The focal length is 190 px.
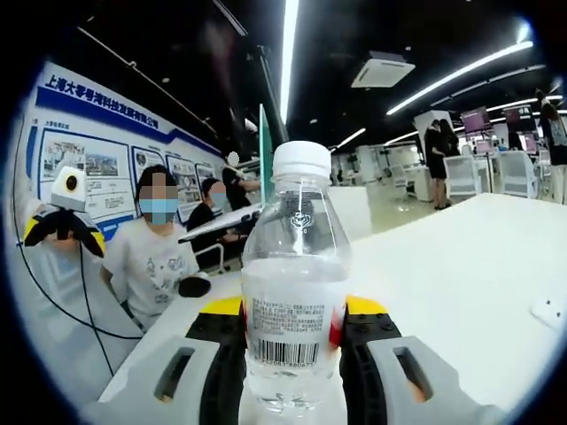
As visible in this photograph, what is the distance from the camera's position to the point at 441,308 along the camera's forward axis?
0.16 meters

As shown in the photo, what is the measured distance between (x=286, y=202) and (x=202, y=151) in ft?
13.80

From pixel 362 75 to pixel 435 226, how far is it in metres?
3.04

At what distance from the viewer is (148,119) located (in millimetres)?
1698

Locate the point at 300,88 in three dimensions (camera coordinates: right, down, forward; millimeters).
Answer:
(147, -2367, 2879)

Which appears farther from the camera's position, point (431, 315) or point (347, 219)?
point (347, 219)

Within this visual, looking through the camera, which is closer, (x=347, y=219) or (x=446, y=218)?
(x=446, y=218)

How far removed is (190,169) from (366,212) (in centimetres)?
293.0

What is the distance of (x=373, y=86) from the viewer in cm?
261.6

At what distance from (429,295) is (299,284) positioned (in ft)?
0.78

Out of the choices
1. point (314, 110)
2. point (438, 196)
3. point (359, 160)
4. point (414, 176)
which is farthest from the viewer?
point (359, 160)

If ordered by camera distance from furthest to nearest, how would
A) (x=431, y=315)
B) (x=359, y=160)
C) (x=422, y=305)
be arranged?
(x=359, y=160) → (x=422, y=305) → (x=431, y=315)

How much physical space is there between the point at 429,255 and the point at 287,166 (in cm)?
34.7

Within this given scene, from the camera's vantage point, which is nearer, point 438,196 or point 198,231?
point 198,231

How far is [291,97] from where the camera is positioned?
3217 mm

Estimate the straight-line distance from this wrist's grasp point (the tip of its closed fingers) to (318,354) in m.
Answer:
0.06

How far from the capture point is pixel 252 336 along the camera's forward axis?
79 millimetres

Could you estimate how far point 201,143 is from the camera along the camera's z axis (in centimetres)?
354.9

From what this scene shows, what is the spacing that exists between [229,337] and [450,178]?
2793 millimetres

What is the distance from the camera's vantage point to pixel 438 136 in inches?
84.42

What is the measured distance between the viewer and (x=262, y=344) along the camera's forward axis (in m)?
0.07

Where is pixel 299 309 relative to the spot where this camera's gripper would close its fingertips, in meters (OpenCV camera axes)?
(-0.008, -0.014, -0.053)

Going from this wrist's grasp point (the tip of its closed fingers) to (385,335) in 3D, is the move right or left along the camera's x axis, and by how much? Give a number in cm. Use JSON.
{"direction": "right", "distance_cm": 2.8}

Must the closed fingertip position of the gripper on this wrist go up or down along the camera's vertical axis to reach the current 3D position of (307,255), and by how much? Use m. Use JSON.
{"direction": "up", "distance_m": 0.037}

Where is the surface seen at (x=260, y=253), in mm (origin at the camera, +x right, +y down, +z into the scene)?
(-15, 18, 87)

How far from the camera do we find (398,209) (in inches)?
133.82

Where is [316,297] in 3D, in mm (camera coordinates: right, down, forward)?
(10, 36, 76)
